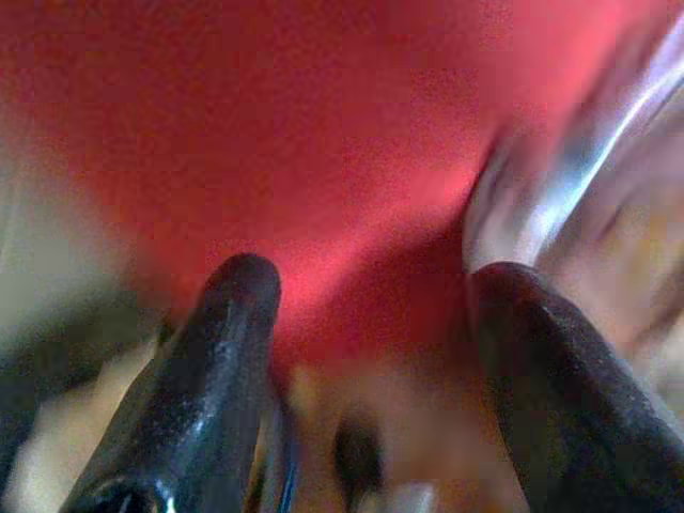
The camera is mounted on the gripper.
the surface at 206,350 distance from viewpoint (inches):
2.5
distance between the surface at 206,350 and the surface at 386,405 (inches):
26.6
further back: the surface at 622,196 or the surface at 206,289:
surface at 622,196
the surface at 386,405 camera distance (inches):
27.3
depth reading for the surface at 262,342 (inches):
3.1
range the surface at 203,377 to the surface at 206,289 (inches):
1.1
